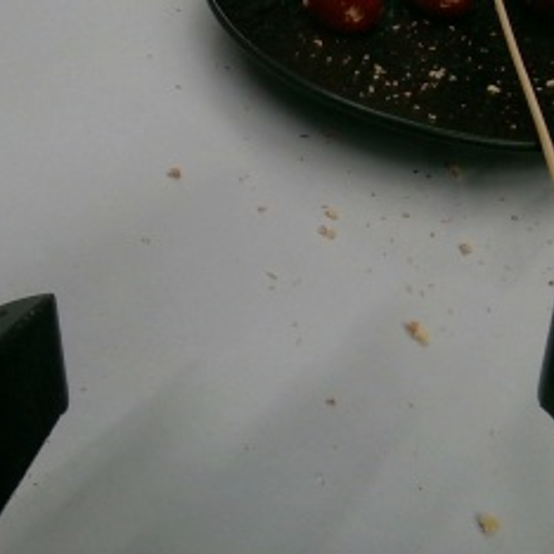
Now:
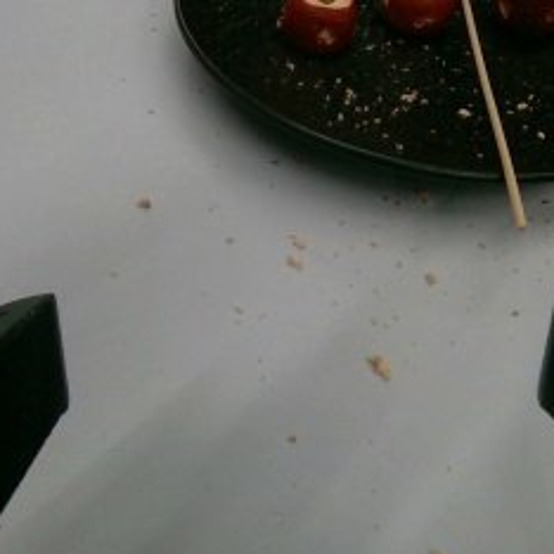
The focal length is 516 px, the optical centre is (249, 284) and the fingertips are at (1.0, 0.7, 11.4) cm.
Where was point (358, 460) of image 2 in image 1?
[399, 423]
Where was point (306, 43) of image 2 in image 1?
[334, 21]
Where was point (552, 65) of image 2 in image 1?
out of view
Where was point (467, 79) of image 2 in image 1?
[494, 58]
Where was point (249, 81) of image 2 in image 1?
[280, 54]
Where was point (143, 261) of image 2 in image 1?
[174, 228]
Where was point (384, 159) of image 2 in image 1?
[417, 126]
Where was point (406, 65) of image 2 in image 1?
[432, 44]
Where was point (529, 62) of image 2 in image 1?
out of view
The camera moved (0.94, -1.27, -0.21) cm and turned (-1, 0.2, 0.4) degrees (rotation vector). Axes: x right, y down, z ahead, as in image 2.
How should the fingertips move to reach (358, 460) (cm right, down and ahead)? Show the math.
Match in image 1: (399, 423)
Lens distortion: small
With the camera's turn undone = (399, 423) rotated by (1, -0.2, -0.4) degrees = (397, 412)
Parallax in y = 412 - 460 = -48 px
Pixels from centre = 412 - 284 = 128 px
Depth = (focal length · move down - pixels from centre · move ahead) / parallax = (516 · (-1.27) - 128 · (-0.21)) / (-48) = (-655.32 - (-26.88)) / (-48) = -628.44 / (-48) = 13.1 cm
Right of the camera = (x - centre x) · depth / focal length = (358 - 249) · 13.1 / 516 = 2.8 cm
Down from the camera = (y - centre y) · depth / focal length = (460 - 284) · 13.1 / 516 = 4.5 cm
From the fingertips = (right, down, depth) - fingertips = (2.8, 4.5, 13.1) - (1.0, 0.7, 11.4) = (1.8, 3.8, 1.7) cm
Between the fingers? no
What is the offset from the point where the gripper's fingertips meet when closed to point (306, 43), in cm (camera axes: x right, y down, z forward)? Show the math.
Match in image 1: (334, 21)
Lens distortion: small
With the camera's turn undone = (334, 21) rotated by (1, -0.2, -0.4) degrees = (331, 9)
Parallax in y = 9 - 43 = -34 px
Pixels from centre = 9 - 284 = -275 px
Depth = (focal length · move down - pixels from centre · move ahead) / parallax = (516 · (-1.27) - (-275) · (-0.21)) / (-34) = (-655.32 - 57.75) / (-34) = -713.07 / (-34) = 21.0 cm
Right of the camera = (x - centre x) · depth / focal length = (306 - 249) · 21.0 / 516 = 2.3 cm
Down from the camera = (y - centre y) · depth / focal length = (43 - 284) · 21.0 / 516 = -9.8 cm
From the fingertips = (right, down, depth) - fingertips = (2.3, -9.8, 21.0) - (1.0, 0.7, 11.4) = (1.3, -10.5, 9.6) cm
Between the fingers? no
